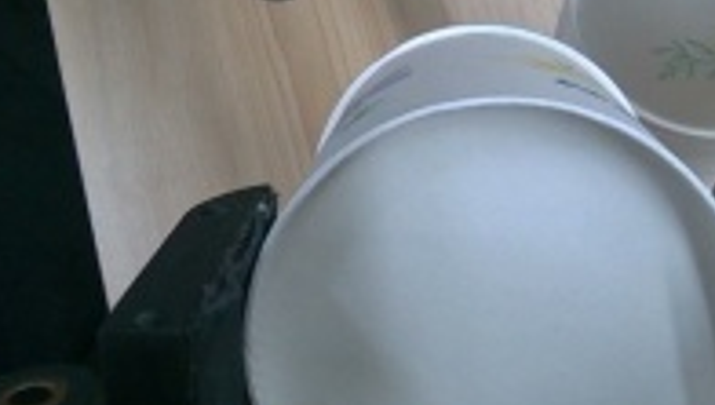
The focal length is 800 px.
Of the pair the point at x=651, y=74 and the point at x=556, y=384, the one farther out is the point at x=651, y=74.
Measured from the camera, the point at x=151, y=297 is 76 millimeters away.
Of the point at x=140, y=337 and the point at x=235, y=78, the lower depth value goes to the point at x=140, y=337.
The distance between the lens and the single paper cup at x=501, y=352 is 81 millimeters.
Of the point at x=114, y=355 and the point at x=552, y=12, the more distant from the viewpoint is the point at x=552, y=12.
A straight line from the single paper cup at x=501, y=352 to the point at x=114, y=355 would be 37 millimeters long.
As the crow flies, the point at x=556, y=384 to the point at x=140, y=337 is 41 millimeters.
